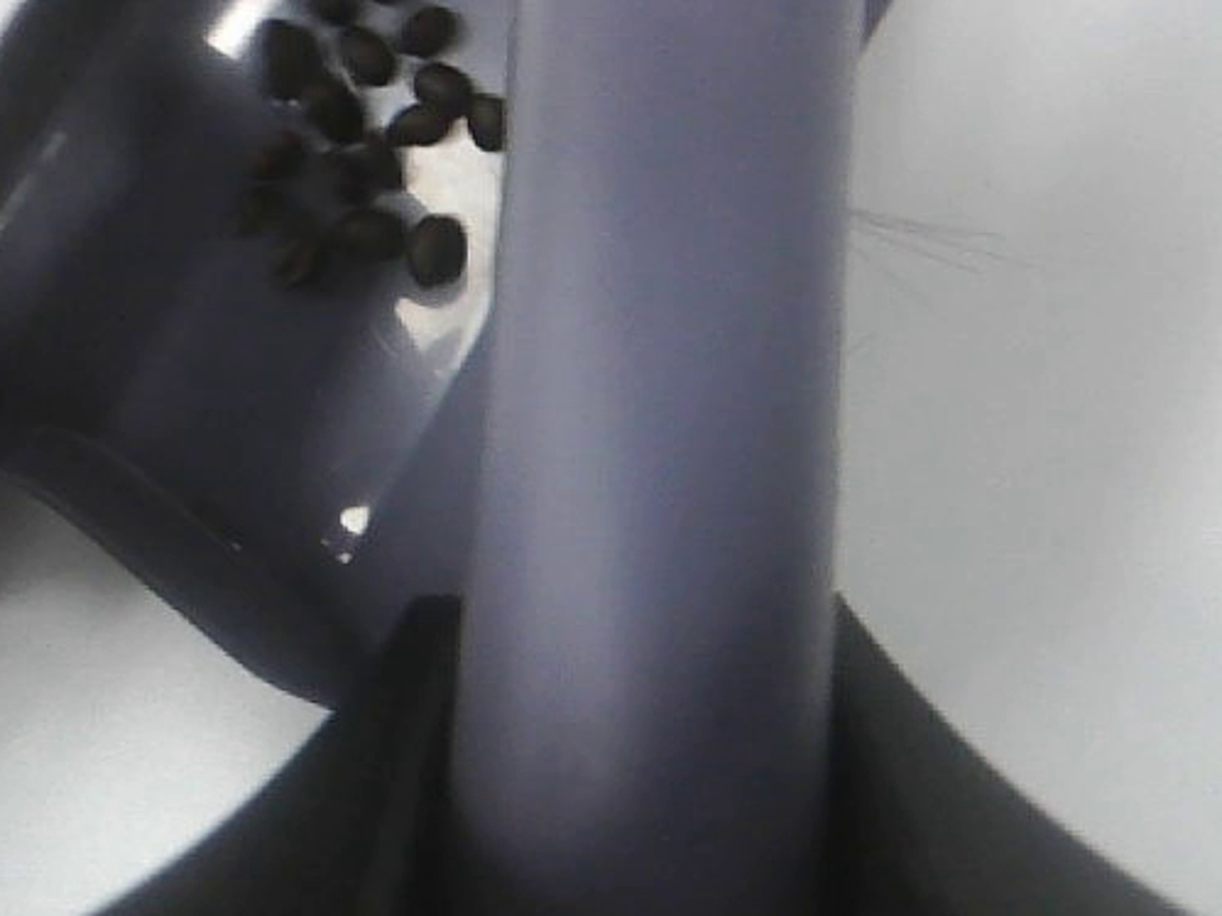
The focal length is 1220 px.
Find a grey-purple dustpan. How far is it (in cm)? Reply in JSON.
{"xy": [197, 358], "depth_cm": 19.1}
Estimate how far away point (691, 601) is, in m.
0.091
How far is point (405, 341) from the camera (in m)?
0.189
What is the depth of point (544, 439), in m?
0.095
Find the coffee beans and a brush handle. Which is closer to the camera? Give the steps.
Coffee beans: pixel (344, 111), depth: about 18.5 cm
Brush handle: pixel (667, 263), depth: about 9.4 cm
Compare the depths: 9.4 < 18.5
Answer: brush handle
